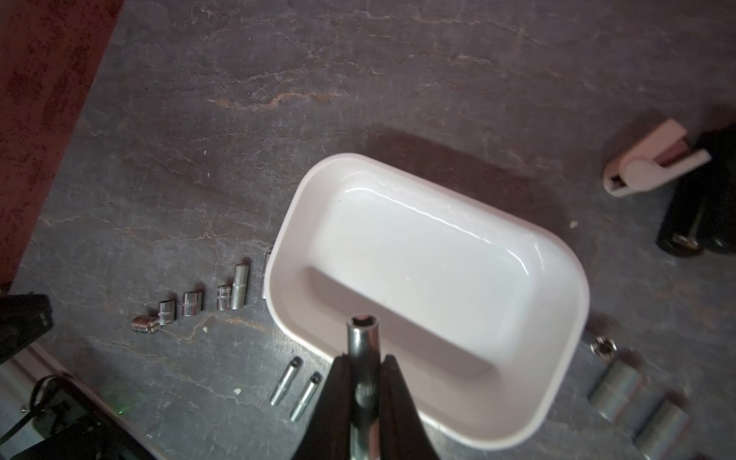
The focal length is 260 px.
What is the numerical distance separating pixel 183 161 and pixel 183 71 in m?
0.120

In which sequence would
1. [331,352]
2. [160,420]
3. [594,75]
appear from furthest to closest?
[160,420], [594,75], [331,352]

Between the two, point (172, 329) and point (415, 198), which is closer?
point (415, 198)

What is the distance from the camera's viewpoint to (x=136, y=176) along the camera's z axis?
36.0 cm

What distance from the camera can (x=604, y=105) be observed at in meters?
0.247

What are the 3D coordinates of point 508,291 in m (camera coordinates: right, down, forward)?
(0.141, 0.059, 0.251)

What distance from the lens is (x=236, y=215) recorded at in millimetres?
323

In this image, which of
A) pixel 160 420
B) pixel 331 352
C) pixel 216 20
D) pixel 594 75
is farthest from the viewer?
pixel 216 20

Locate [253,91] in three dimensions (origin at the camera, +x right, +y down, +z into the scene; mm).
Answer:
(-140, -160, 330)

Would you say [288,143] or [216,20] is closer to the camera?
[288,143]

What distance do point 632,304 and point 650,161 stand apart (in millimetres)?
118

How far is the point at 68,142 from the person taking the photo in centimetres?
39.1

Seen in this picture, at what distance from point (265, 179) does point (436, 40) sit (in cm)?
24.6

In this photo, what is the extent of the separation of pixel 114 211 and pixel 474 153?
0.480 m

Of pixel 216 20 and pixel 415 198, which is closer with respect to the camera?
pixel 415 198

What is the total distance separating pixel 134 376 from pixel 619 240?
573mm

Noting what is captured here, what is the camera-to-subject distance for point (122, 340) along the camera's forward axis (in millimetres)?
346

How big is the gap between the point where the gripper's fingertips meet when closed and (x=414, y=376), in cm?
18.9

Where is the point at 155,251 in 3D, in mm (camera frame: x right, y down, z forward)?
(-278, 31, 345)

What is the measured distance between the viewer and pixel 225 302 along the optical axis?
0.304 m

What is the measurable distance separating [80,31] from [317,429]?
633mm

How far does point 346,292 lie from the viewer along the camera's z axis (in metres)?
0.284

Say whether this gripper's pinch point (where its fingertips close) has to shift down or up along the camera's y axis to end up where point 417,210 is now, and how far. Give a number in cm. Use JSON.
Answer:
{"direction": "up", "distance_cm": 6.7}

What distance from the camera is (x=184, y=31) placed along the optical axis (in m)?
0.359

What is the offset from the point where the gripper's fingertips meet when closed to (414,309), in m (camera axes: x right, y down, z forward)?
(0.052, 0.029, 0.173)

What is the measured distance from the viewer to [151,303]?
13.42 inches

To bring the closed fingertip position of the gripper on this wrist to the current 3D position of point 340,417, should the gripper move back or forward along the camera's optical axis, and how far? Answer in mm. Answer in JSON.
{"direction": "back", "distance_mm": 28}
